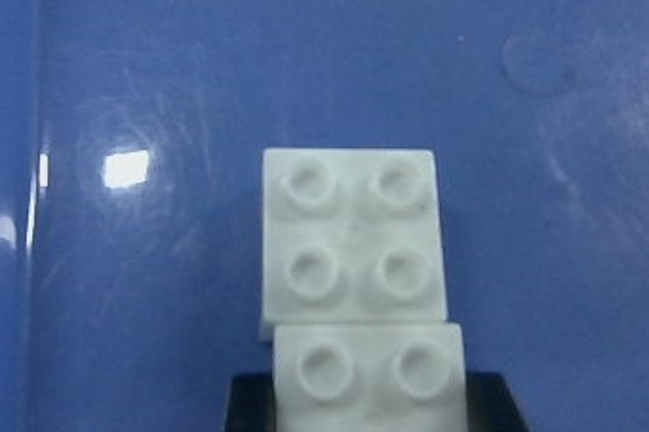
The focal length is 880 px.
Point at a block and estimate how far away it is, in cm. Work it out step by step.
Position in the image: (372, 410)
Edges: (276, 429), (464, 424)
Apparent size = √((464 − 276)² + (429 − 424)²) = 188 px
Actual size ≈ 3.0 cm
Distance from the camera = focal length × actual size / apparent size = 880 × 3.0 / 188 = 14.0 cm
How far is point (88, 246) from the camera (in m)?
0.171
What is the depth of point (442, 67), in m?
0.193
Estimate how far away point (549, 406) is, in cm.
16.5
